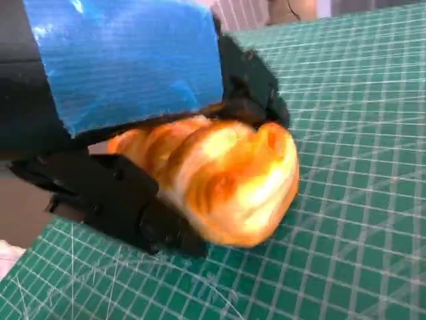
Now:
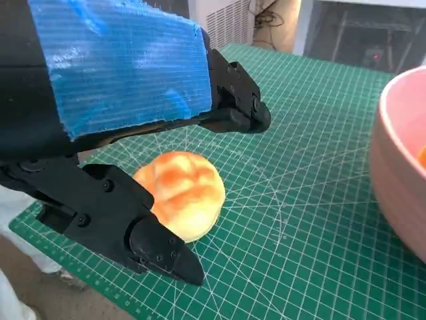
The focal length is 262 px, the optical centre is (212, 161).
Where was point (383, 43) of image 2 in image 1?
out of view
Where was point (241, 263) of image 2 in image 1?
out of view
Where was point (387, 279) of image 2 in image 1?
out of view
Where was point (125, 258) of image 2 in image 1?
on the gripper
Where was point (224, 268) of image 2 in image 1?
out of view
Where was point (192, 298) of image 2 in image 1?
out of view
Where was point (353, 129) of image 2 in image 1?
out of view
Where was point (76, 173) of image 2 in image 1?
on the gripper
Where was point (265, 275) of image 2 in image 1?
out of view
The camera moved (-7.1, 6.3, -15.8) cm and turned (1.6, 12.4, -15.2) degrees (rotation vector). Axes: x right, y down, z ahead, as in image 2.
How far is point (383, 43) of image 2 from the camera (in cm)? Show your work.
Match in image 1: out of view, so can't triangulate
Depth by eye: about 112.5 cm
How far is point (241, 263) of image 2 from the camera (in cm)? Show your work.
Match in image 1: out of view, so can't triangulate
Depth by eye: about 19.5 cm
